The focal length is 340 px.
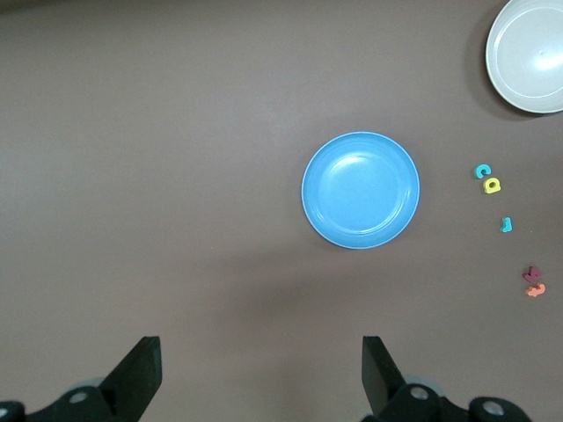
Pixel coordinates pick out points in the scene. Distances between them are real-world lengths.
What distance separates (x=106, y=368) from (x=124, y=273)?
0.652ft

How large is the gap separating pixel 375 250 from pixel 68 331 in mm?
601

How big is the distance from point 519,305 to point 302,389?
0.43 m

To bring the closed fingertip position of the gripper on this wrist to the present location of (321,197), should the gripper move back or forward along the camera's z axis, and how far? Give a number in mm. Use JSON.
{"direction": "forward", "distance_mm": 427}

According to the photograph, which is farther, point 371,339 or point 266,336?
point 266,336

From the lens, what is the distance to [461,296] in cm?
61.3

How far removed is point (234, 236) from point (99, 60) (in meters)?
0.38

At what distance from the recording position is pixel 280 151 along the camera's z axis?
590mm

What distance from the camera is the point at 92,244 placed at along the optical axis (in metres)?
0.62

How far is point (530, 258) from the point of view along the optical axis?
1.967 feet

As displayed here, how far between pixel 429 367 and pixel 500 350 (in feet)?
0.44

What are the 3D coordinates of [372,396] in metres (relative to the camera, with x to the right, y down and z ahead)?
(0.035, 0.072, 0.134)

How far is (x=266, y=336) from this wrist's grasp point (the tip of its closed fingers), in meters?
0.50

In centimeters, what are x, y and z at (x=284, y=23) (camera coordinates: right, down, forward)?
(0.0, -31.7, 56.0)

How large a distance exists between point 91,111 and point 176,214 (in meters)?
0.23

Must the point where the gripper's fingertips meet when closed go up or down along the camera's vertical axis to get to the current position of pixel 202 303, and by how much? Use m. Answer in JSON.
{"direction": "down", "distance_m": 0.103}

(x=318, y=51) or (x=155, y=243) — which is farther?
(x=155, y=243)

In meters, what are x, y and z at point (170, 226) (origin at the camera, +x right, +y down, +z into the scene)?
(-0.206, 0.021, 0.614)

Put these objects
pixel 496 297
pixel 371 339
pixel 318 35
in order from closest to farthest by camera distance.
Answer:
1. pixel 371 339
2. pixel 318 35
3. pixel 496 297

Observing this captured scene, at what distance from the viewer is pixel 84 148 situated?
600mm

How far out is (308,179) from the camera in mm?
578

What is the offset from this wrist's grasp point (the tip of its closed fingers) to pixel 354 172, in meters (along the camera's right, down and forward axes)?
(0.131, -0.134, 0.420)

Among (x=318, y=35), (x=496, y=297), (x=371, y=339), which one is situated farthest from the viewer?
(x=496, y=297)

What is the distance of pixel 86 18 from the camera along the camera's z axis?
57.0cm

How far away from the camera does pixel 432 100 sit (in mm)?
569

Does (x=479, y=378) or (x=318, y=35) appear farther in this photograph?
(x=479, y=378)

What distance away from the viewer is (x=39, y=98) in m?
0.59
